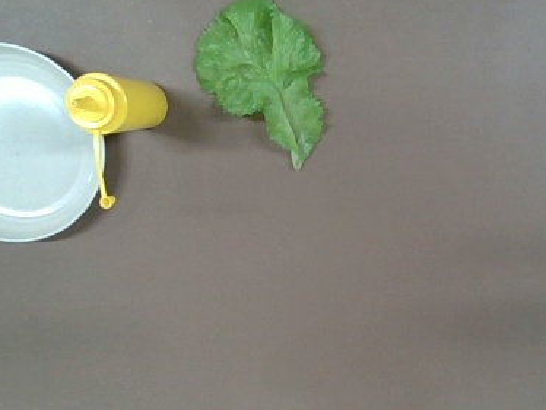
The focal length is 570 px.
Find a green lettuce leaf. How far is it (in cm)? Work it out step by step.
Pixel: (257, 56)
Edge pixels: (211, 24), (323, 116)
Apparent size = sqrt((323 - 211)**2 + (116 - 24)**2) = 145 px
Real size ~ 14.3 cm
Depth = focal length * real size / apparent size = 570 * 14.3 / 145 = 56.2 cm
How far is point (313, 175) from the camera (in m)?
0.600
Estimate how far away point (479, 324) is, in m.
0.636
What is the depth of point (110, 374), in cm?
65.8
